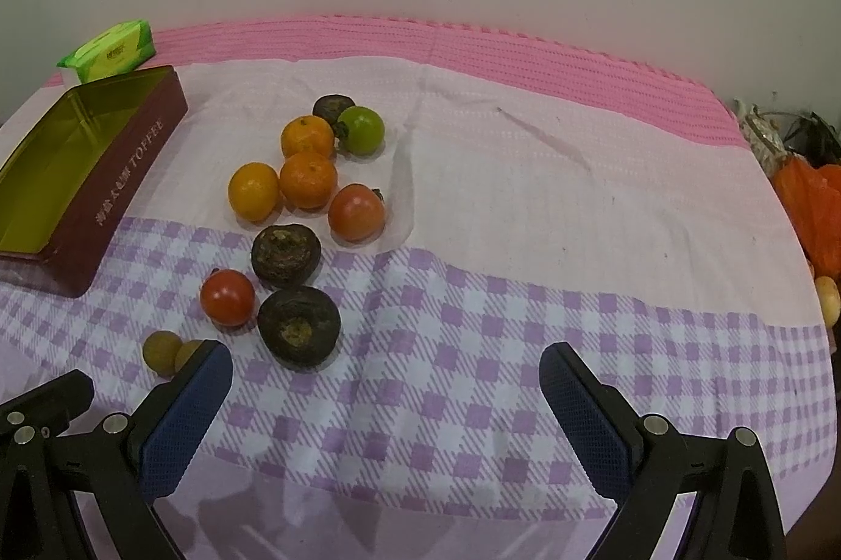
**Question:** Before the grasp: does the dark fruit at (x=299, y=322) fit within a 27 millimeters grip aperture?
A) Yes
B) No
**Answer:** B

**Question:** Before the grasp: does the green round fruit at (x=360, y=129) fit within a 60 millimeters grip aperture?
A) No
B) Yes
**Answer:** B

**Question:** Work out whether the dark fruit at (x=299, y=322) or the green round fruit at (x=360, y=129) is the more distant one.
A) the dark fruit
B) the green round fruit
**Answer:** B

